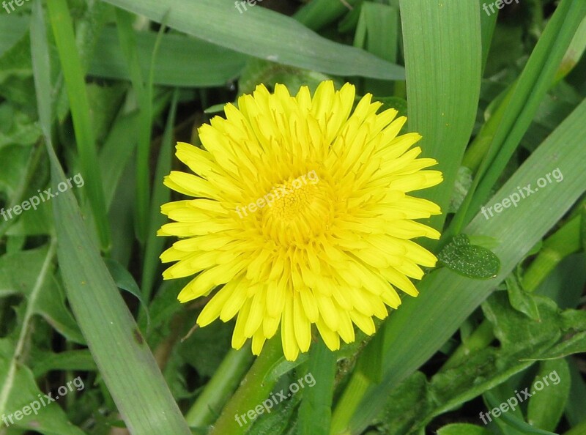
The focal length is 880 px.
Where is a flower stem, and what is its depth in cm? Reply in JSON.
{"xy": [220, 387], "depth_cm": 13.6}
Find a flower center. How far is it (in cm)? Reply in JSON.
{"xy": [297, 212], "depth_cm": 11.4}
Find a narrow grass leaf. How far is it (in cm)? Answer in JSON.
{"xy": [170, 61], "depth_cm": 15.1}
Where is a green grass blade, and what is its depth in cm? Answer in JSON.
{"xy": [142, 116], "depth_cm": 14.0}
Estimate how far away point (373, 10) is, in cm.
14.4
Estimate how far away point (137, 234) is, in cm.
14.9
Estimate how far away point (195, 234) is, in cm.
11.5
